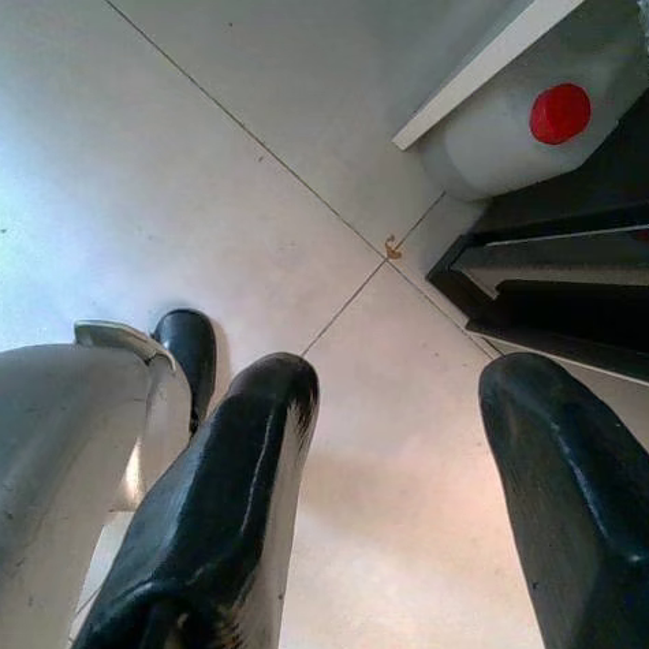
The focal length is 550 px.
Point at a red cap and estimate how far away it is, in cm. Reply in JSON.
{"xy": [560, 109], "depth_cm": 43.7}
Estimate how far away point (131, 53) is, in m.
0.583
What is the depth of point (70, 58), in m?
0.573
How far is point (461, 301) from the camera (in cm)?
66.4
